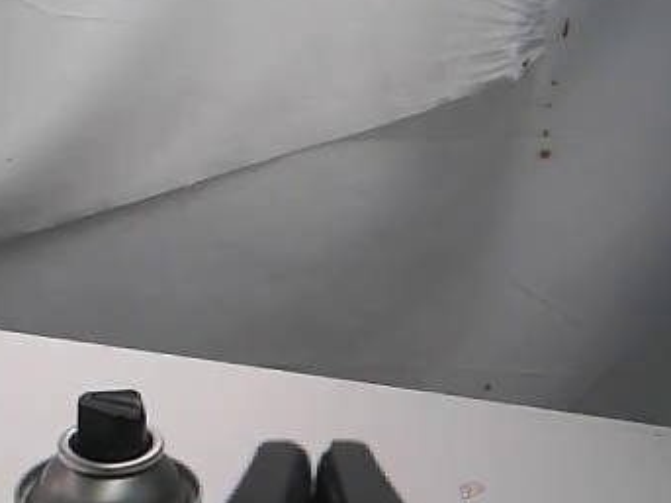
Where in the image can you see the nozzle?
(108,417)

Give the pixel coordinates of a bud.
not in the image

